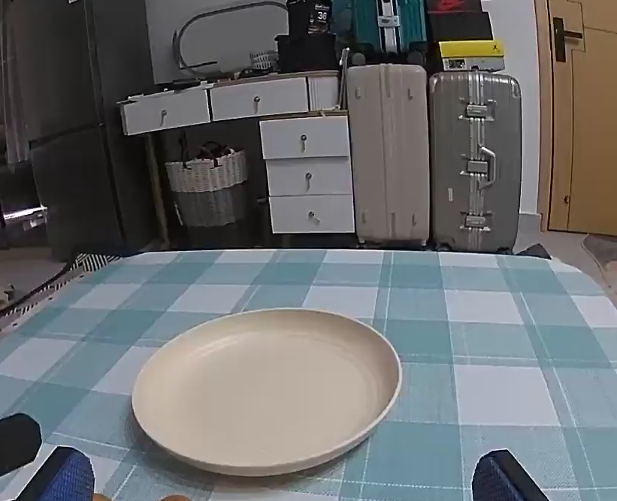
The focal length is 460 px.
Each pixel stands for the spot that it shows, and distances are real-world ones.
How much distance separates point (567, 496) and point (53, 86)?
222.0 cm

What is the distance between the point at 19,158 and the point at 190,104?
1129 mm

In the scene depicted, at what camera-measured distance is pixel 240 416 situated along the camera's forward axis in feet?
0.958

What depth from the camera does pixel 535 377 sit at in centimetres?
32.0

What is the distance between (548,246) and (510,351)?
183.4 cm

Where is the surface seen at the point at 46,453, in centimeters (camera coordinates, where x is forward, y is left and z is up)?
(25.7, 18.0, -13.3)

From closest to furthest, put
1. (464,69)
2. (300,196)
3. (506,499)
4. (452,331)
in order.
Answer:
1. (506,499)
2. (452,331)
3. (464,69)
4. (300,196)

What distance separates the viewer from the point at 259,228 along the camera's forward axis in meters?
2.003

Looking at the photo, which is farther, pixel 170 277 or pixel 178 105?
pixel 178 105

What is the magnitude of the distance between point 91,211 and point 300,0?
50.47 inches

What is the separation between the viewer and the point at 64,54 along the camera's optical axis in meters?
1.699

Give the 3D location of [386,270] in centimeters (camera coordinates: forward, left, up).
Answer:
(52.2, -8.9, -2.2)

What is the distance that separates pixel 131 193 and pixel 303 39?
0.995 metres

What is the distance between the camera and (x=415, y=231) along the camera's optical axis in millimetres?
1848

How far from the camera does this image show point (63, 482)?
7.5 cm

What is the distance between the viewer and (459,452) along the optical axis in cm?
25.4

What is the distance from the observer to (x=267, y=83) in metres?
1.685

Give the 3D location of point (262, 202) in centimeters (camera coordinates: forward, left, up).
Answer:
(201.6, 19.8, 21.3)

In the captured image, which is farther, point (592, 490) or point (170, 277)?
point (170, 277)

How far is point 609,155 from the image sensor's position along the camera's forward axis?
198.4cm

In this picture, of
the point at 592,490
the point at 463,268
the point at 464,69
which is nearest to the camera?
the point at 592,490

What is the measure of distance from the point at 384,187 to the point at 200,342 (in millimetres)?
1528

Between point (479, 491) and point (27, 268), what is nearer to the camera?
point (479, 491)
